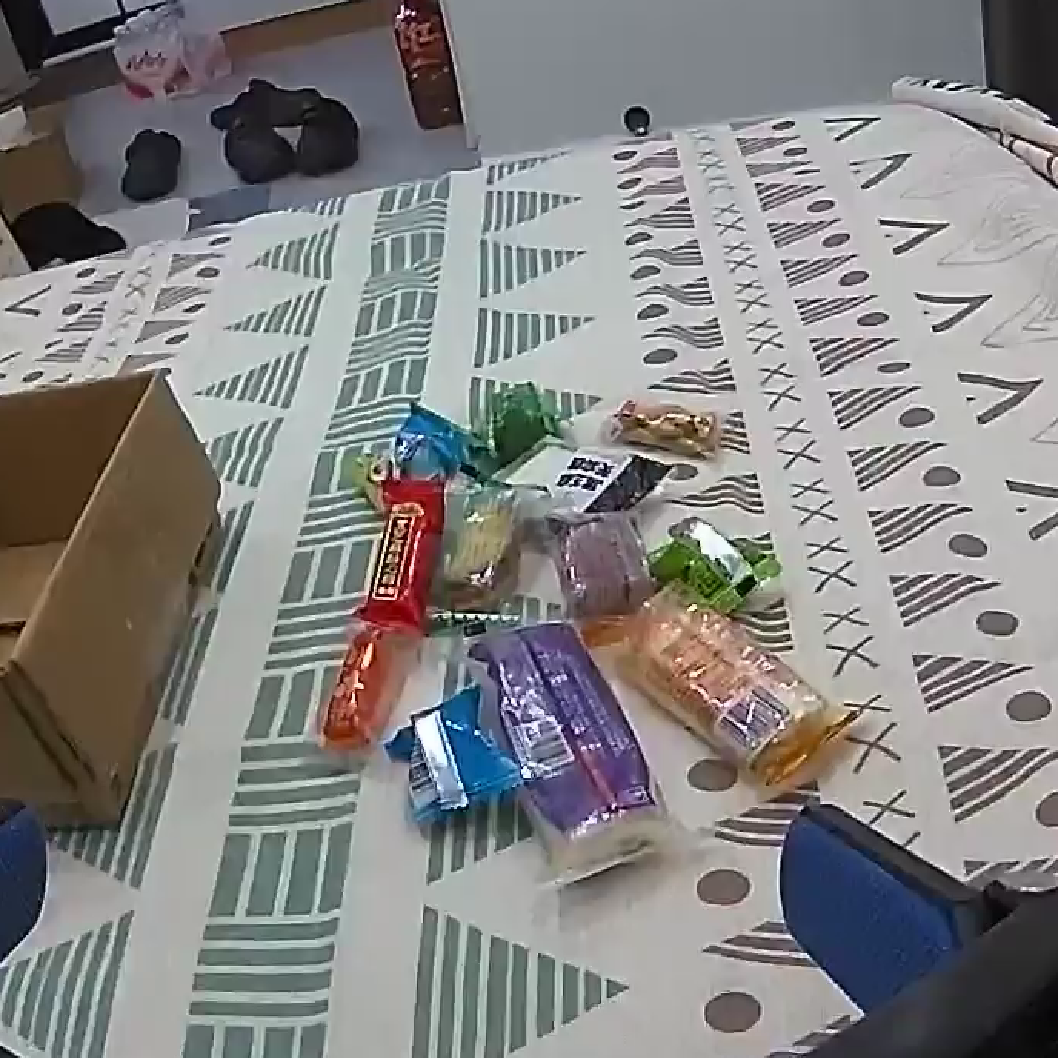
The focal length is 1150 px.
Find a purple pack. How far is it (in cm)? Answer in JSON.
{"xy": [568, 735], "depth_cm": 40.0}
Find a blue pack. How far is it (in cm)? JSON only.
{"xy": [455, 752], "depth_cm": 40.6}
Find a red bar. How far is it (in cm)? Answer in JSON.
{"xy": [402, 552], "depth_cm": 47.9}
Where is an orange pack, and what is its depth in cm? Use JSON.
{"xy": [731, 682], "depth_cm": 39.7}
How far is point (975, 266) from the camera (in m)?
0.582
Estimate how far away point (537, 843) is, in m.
0.400
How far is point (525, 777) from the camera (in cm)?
39.4
